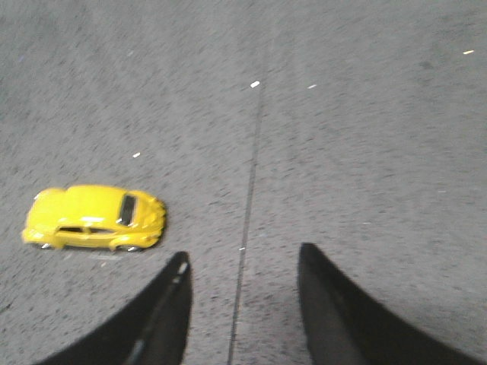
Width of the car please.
Approximately 48 millimetres.

